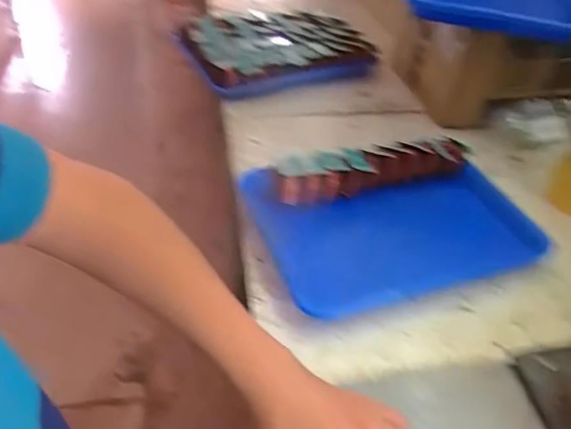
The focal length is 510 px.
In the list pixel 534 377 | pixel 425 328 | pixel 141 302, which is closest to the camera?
pixel 141 302

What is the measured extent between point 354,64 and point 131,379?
91.5cm

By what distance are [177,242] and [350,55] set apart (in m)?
0.652

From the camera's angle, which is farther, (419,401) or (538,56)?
(538,56)

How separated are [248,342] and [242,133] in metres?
0.456

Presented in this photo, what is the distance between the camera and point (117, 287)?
435 millimetres

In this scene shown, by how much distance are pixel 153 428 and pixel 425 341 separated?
84.6 centimetres

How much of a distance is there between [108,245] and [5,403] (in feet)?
0.521

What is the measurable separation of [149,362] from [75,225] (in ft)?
3.077

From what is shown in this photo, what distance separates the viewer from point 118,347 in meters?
1.379

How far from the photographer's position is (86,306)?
1387mm

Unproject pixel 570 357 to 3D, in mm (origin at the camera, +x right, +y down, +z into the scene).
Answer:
(277, 139, 492)

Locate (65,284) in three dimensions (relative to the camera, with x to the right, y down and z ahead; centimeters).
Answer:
(-60.0, 19.1, 138.1)

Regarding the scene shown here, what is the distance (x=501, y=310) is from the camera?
55.6 centimetres

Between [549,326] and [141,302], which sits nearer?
[141,302]

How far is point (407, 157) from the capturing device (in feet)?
2.287

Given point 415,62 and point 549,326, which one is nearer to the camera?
point 549,326

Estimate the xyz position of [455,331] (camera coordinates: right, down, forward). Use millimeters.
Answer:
(180, 123, 534)

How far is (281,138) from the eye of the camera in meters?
0.804

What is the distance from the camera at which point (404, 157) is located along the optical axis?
2.267 ft

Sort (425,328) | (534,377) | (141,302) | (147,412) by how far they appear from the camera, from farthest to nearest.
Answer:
(147,412) > (425,328) > (534,377) > (141,302)

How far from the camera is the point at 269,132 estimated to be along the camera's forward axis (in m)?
0.807

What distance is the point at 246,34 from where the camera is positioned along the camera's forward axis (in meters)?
0.934
